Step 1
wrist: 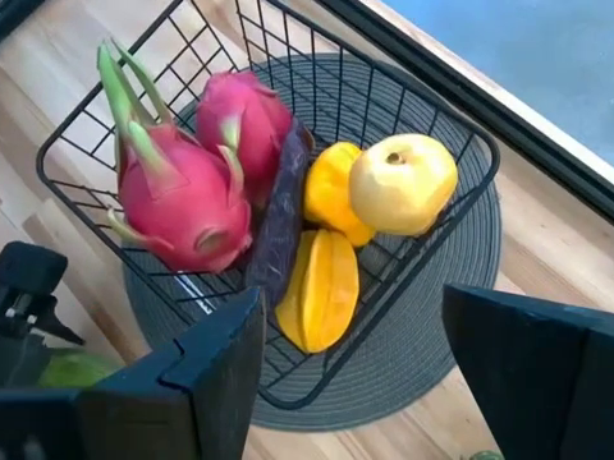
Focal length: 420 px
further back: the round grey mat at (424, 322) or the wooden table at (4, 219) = wooden table
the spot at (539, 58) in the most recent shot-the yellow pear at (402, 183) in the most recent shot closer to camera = yellow pear at (402, 183) in the most recent shot
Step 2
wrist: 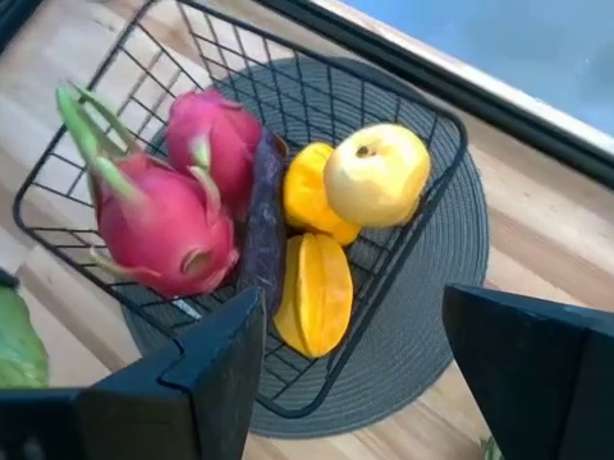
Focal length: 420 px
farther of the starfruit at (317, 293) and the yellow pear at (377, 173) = starfruit
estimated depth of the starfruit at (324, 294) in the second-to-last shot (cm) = 33.1
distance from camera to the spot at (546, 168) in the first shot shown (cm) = 38.0
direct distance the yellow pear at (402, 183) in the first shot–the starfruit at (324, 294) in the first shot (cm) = 11.3
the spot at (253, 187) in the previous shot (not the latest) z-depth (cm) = 35.2
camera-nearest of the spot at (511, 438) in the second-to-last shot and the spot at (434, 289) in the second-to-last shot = spot at (511, 438) in the second-to-last shot
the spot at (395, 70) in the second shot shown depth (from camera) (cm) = 41.6
